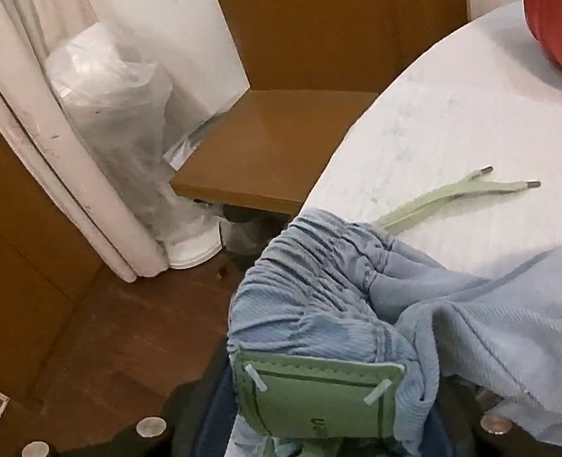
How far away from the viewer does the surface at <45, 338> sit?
1196mm
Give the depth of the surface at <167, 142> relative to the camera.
1096mm
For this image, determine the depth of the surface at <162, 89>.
931mm
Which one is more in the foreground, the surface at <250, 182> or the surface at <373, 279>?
the surface at <373, 279>
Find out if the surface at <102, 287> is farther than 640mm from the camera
yes
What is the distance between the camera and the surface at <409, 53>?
638mm
